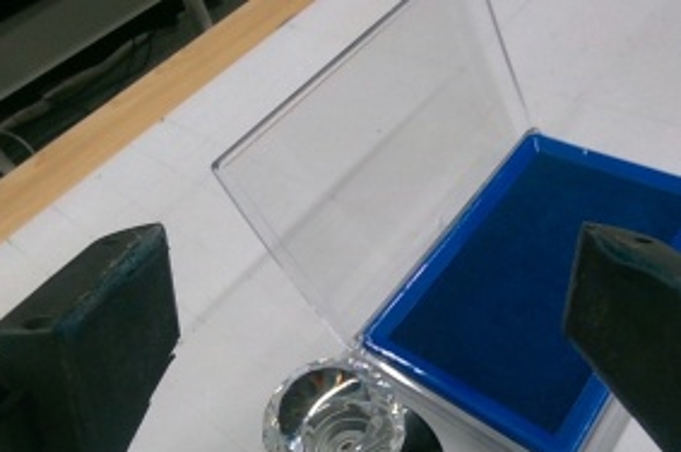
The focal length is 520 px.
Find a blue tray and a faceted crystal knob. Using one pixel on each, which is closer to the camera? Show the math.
Blue tray: at (465, 330), depth ≈ 19.2 cm
Faceted crystal knob: at (335, 412), depth ≈ 13.2 cm
Compare the depths: 13.2 < 19.2
Closer to the camera: faceted crystal knob
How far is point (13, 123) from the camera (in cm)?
162.2
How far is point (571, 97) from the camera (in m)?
0.28
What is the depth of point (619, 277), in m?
0.09
